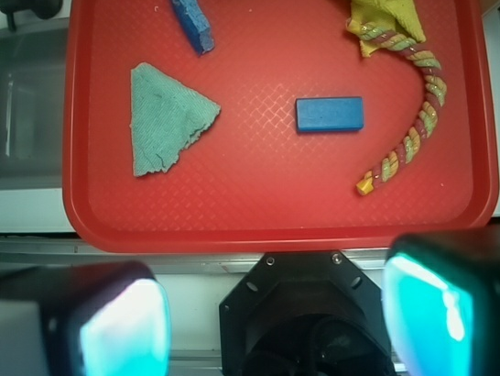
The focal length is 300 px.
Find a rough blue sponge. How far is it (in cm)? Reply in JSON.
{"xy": [189, 13], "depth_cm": 26.9}
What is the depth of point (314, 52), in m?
0.297
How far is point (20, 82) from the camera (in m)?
0.298
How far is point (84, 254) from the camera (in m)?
0.288
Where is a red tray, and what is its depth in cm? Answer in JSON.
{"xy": [266, 215], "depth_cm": 28.8}
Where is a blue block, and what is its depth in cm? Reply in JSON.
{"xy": [330, 115], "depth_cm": 27.7}
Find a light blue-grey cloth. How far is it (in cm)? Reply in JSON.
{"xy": [168, 118], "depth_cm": 28.8}
